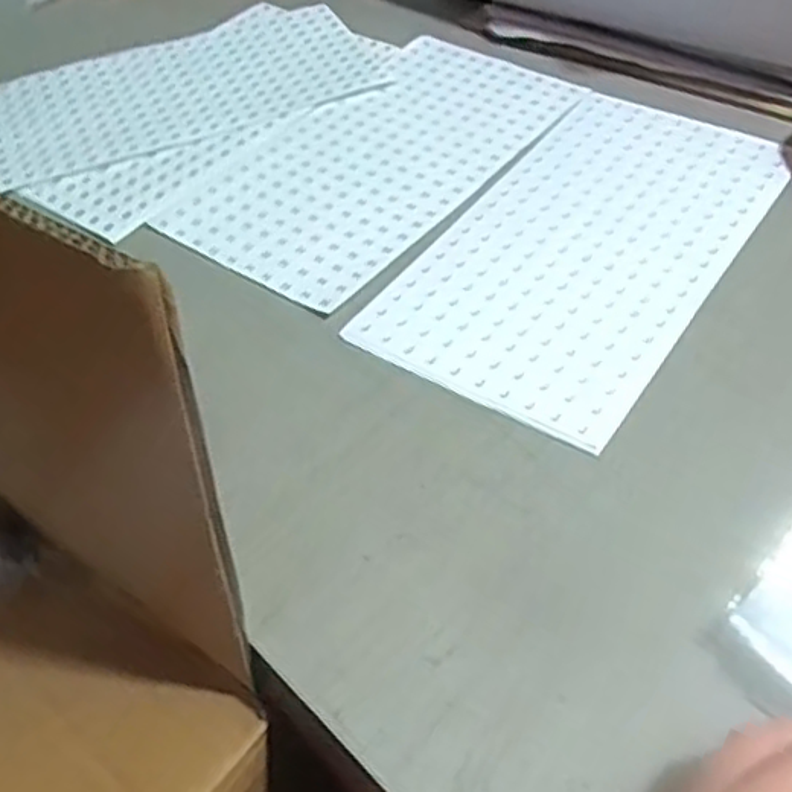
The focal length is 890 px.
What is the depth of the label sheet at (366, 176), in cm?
48.5
